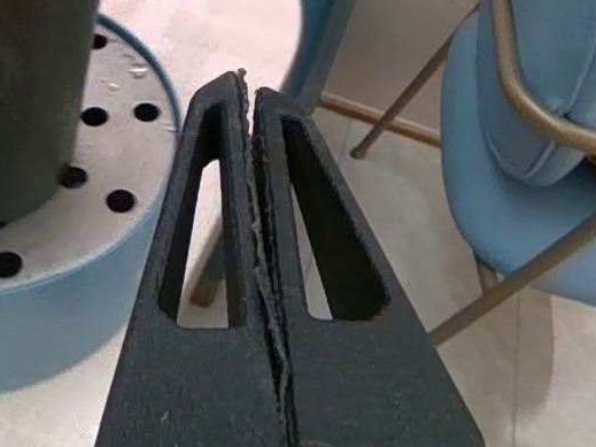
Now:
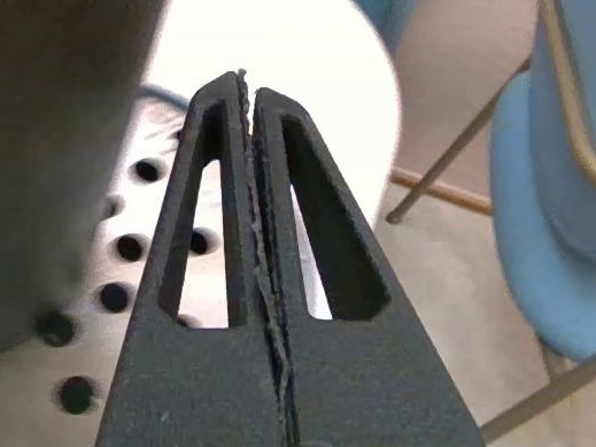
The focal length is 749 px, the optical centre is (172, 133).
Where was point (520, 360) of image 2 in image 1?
[466, 280]
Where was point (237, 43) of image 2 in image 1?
out of view
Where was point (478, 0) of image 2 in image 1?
out of view
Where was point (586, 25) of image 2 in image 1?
out of view
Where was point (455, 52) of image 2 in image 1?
out of view
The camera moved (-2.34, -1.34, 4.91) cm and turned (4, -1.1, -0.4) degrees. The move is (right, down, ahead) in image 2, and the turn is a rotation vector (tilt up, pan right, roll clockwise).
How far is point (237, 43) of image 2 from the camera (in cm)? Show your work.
In image 1: out of view, so can't triangulate
Depth ≈ 37.7 cm
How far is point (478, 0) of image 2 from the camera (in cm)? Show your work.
In image 1: out of view, so can't triangulate
Depth ≈ 111.8 cm
